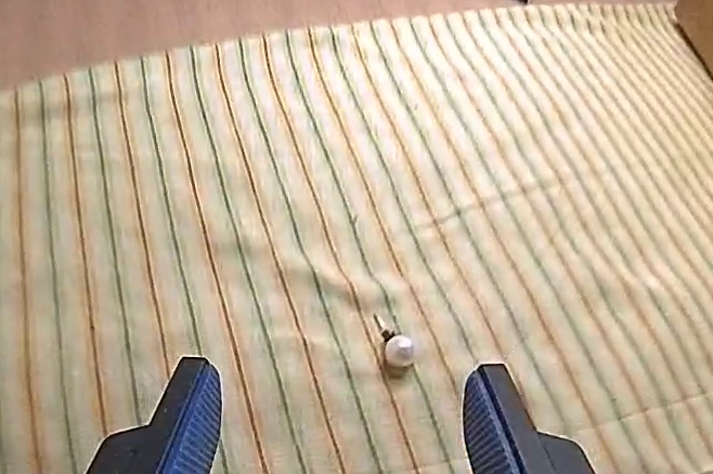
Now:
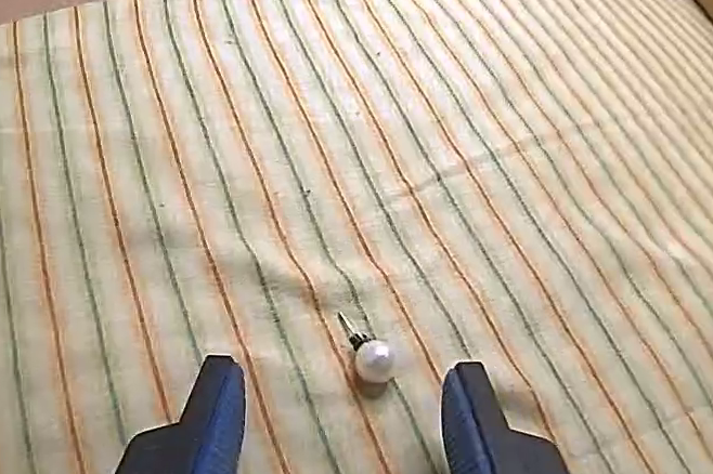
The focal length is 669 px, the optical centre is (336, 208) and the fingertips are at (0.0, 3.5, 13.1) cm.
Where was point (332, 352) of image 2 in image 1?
[368, 343]
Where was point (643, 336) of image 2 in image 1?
[613, 347]
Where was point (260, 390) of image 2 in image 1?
[313, 367]
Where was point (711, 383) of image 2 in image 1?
[667, 389]
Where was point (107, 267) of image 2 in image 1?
[198, 270]
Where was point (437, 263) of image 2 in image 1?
[452, 280]
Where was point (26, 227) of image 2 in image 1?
[132, 235]
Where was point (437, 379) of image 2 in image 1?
[448, 370]
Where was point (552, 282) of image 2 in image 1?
[542, 301]
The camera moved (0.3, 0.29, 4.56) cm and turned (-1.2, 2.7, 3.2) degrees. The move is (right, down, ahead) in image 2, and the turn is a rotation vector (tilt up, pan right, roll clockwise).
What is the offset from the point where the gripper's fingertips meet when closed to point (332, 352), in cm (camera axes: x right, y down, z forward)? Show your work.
In image 1: (368, 343)
Lens distortion: small
With the camera's turn undone = (368, 343) rotated by (1.2, -2.7, -3.2) degrees = (343, 327)
Shift in y = 327 - 352 = -25 px
Pixels from centre = 327 - 208 = 119 px
Depth = (focal length · move down - pixels from centre · move ahead) / shift = (669 · 0.29 - 119 · 4.56) / (-25) = (194.01 - 542.64) / (-25) = -348.63 / (-25) = 13.9 cm
Right of the camera = (x - centre x) · depth / focal length = (332 - 336) · 13.9 / 669 = -0.1 cm
Down from the camera = (y - centre y) · depth / focal length = (352 - 208) · 13.9 / 669 = 3.0 cm
From the fingertips = (right, down, depth) - fingertips = (-0.1, 3.0, 13.9) - (0.0, 3.5, 13.1) = (-0.1, -0.5, 0.8) cm
Between the fingers? maybe
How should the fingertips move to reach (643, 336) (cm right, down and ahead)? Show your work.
In image 1: (613, 347)
Lens distortion: large, but it mostly cancels out here
With the camera's turn undone = (613, 347) rotated by (1.2, -2.7, -3.2) degrees = (583, 316)
Shift in x = 583 - 643 = -60 px
Pixels from centre = 583 - 336 = 247 px
Depth = (focal length · move right - pixels from centre · move ahead) / shift = (669 · 0.3 - 247 · 4.56) / (-60) = (200.7 - 1126.32) / (-60) = -925.62 / (-60) = 15.4 cm
Right of the camera ≈ 7.7 cm
Down from the camera ≈ 3.2 cm
From the fingertips = (right, down, depth) - fingertips = (7.7, 3.2, 15.4) - (0.0, 3.5, 13.1) = (7.7, -0.3, 2.3) cm
Between the fingers? no
